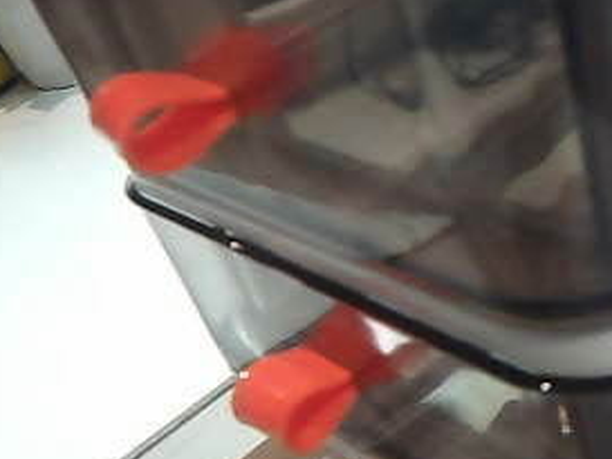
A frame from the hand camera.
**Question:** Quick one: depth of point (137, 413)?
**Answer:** Looking through the camera, point (137, 413) is about 0.482 m away.

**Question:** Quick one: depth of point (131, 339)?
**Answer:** The distance between the lens and point (131, 339) is 0.542 m.

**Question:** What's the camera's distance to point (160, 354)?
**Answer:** The distance between the lens and point (160, 354) is 0.520 m.

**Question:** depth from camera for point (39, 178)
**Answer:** The camera sees point (39, 178) at a depth of 0.790 m.

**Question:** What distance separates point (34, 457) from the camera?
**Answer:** The image puts point (34, 457) at a depth of 0.477 m.

